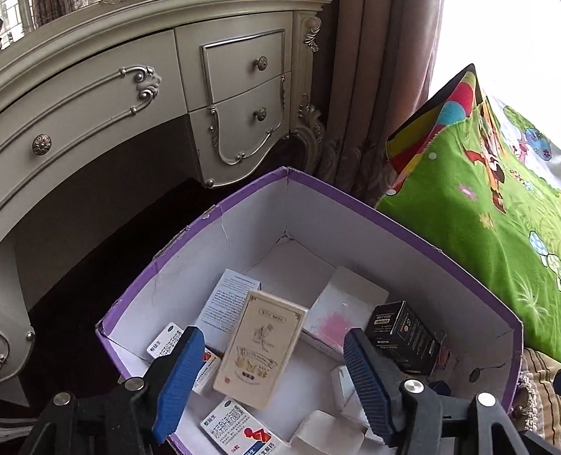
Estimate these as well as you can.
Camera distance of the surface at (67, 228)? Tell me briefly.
Maybe 730 mm.

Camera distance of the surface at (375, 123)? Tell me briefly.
Maybe 657 mm.

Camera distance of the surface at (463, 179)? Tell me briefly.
Maybe 245 mm.

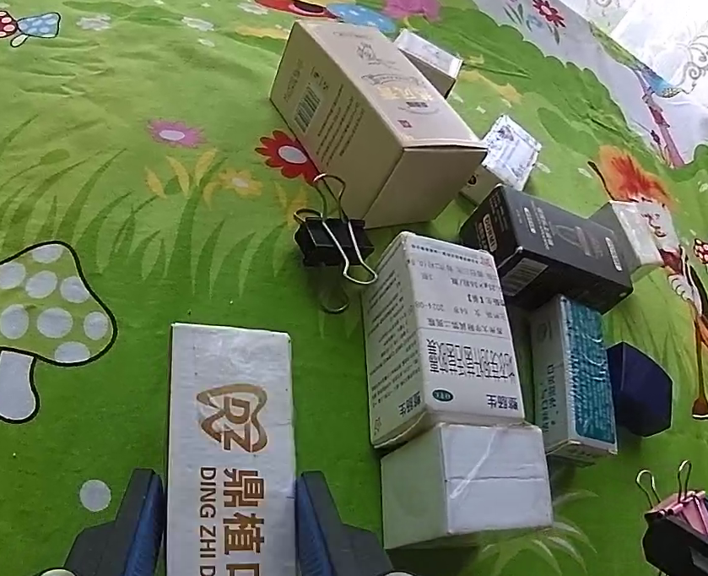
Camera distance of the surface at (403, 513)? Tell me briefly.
Maybe 154 mm.

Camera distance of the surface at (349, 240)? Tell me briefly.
Maybe 199 mm.

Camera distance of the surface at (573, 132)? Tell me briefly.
Maybe 410 mm.

